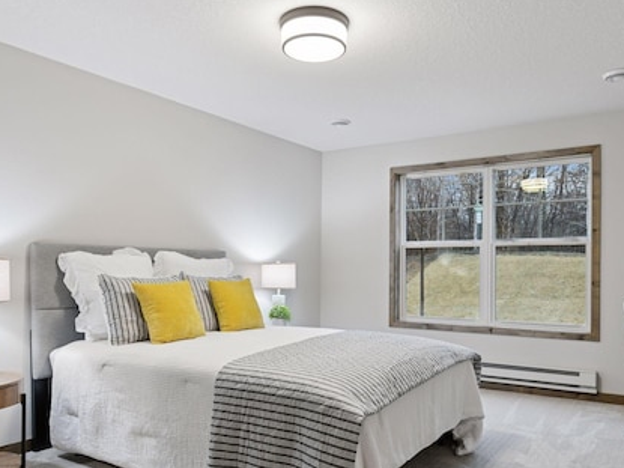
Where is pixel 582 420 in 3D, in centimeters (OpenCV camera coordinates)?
(204, 140, 390)

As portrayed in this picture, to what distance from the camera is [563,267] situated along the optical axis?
486 centimetres

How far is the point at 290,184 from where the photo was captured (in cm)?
575

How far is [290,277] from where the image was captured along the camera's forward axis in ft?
16.7

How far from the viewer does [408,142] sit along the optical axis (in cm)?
569

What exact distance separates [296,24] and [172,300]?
1.76m

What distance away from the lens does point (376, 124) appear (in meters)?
5.07

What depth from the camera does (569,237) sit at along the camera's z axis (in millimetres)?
4846

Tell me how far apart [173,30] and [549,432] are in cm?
355

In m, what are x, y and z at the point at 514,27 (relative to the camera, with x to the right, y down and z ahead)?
(1.13, -1.14, 3.03)

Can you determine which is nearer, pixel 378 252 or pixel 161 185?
pixel 161 185

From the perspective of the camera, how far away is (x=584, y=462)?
3.04 m

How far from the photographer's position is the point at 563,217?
4908 millimetres

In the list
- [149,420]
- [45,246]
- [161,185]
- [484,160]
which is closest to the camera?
[149,420]

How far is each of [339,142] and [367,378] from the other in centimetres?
383

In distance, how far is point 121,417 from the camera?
280 centimetres

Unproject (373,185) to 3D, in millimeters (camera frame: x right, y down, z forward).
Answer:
(678, -521, 5888)

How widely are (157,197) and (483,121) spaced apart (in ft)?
9.73

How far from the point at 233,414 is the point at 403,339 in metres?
1.30

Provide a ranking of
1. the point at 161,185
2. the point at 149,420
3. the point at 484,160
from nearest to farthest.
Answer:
1. the point at 149,420
2. the point at 161,185
3. the point at 484,160

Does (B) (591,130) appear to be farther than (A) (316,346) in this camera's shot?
Yes

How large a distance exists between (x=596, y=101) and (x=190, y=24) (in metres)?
3.25

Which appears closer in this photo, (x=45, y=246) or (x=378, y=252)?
(x=45, y=246)
